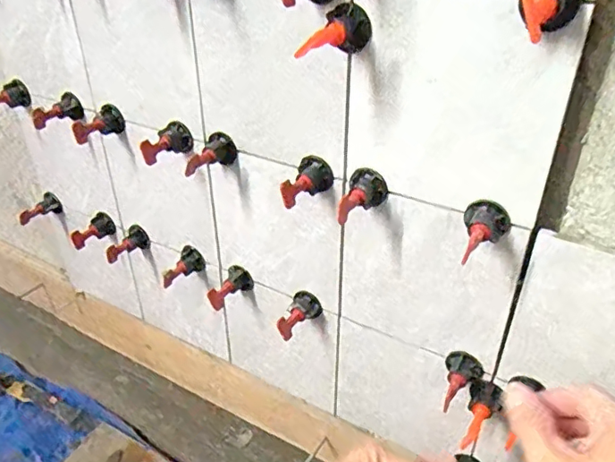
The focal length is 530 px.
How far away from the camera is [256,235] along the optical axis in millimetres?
530

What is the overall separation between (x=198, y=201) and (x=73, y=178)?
8.74 inches

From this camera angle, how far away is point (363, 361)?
21.28 inches

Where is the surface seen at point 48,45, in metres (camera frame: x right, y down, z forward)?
(-0.267, -0.192, 0.548)

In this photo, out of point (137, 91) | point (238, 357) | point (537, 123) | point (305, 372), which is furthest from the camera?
point (238, 357)

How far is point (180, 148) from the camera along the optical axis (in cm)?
51.5

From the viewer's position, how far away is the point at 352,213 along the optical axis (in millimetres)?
445

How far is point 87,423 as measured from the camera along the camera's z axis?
102.1 cm

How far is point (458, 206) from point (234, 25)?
0.753ft

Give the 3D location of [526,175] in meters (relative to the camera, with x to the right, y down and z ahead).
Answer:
(0.149, -0.037, 0.358)

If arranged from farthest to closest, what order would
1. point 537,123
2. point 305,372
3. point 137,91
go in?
point 305,372
point 137,91
point 537,123

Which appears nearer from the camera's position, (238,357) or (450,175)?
(450,175)

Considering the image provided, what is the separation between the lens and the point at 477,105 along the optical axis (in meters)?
0.356

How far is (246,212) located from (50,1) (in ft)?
0.913

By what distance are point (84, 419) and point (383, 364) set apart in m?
0.753

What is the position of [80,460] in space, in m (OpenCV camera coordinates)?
(-0.408, 0.411, 0.950)

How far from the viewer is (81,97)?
22.63 inches

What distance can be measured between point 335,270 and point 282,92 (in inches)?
6.65

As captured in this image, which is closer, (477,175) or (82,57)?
(477,175)

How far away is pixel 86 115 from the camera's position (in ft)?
1.899

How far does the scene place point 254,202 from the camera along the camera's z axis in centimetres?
50.5

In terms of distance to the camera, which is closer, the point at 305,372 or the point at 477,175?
the point at 477,175

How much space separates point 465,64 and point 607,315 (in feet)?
0.682
